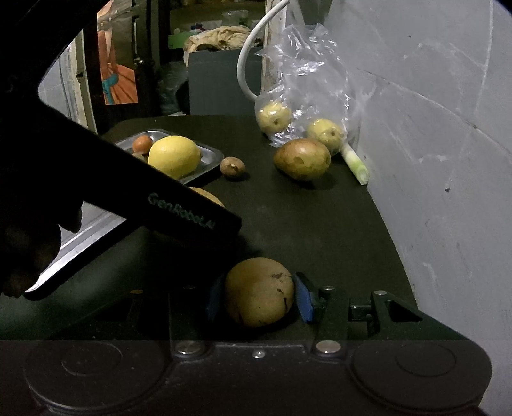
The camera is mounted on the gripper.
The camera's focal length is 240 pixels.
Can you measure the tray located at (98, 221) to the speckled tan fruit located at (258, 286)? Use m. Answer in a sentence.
The distance is about 0.206 m.
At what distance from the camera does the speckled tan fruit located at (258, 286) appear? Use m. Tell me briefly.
About 0.124 m from the camera.
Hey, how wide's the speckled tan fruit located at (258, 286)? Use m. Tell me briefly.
Roughly 0.039 m.
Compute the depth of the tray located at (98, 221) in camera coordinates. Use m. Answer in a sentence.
It's roughly 0.223 m from the lens.
